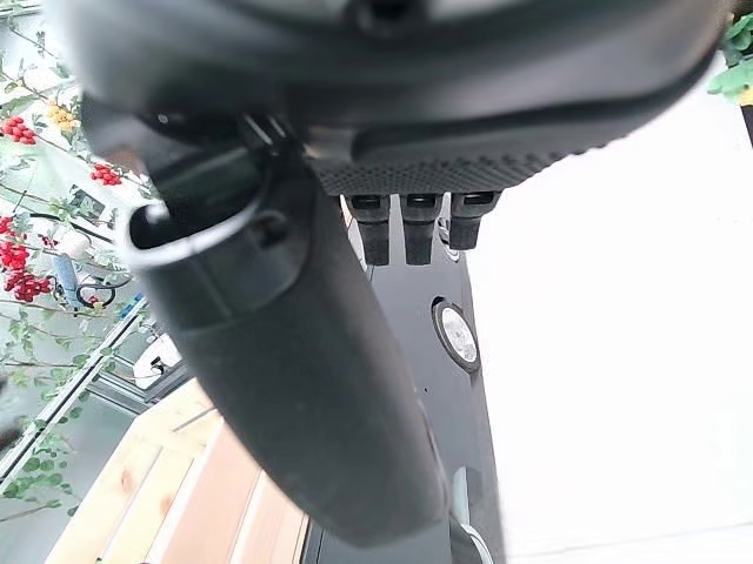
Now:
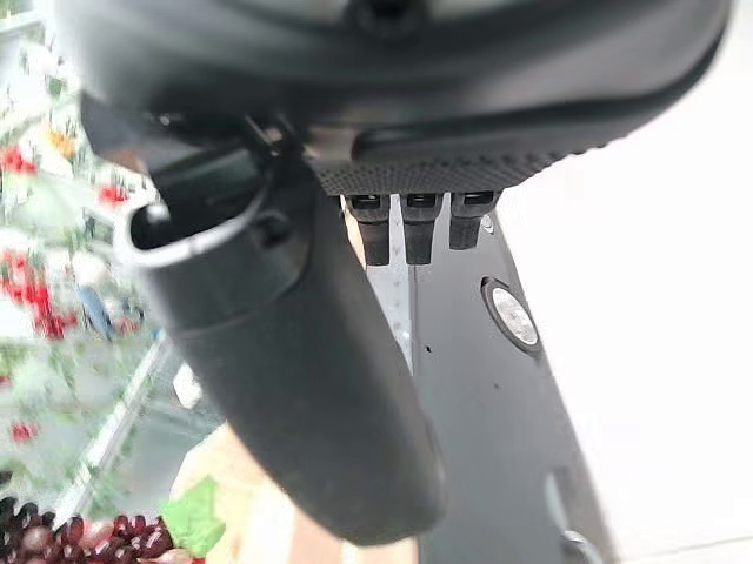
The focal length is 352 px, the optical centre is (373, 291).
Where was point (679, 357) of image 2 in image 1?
[583, 387]
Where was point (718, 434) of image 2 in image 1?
[602, 453]
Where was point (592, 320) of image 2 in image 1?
[523, 348]
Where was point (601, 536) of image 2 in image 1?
[498, 536]
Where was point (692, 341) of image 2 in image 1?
[595, 374]
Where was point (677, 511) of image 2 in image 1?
[561, 516]
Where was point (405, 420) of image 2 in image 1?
on the gripper
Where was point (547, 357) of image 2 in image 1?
[483, 377]
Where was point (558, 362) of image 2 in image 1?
[491, 382]
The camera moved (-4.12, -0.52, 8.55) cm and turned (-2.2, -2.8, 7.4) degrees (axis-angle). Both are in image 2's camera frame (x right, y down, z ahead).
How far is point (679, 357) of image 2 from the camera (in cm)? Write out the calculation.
Match in image 1: (583, 387)
Lens distortion: small
With the camera's turn undone = (583, 387) rotated by (2.2, 2.8, -7.4) degrees = (615, 346)
Parallax in x = 615 − 679 = -64 px
Pixels from centre = 615 − 373 = 242 px
Depth = (focal length × move right − pixels from centre × move ahead) ÷ parallax = (352 × (-4.12) − 242 × 8.55) ÷ (-64) = (-1450.24 − 2069.1) ÷ (-64) = -3519.34 ÷ (-64) = 55.0 cm
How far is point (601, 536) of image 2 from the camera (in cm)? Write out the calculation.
Match in image 1: (498, 536)
Lens distortion: small
With the camera's turn undone = (498, 536) rotated by (2.2, 2.8, -7.4) degrees = (544, 502)
Parallax in x = 544 − 601 = -57 px
Pixels from centre = 544 − 373 = 171 px
Depth = (focal length × move right − pixels from centre × move ahead) ÷ parallax = (352 × (-4.12) − 171 × 8.55) ÷ (-57) = (-1450.24 − 1462.05) ÷ (-57) = -2912.29 ÷ (-57) = 51.1 cm
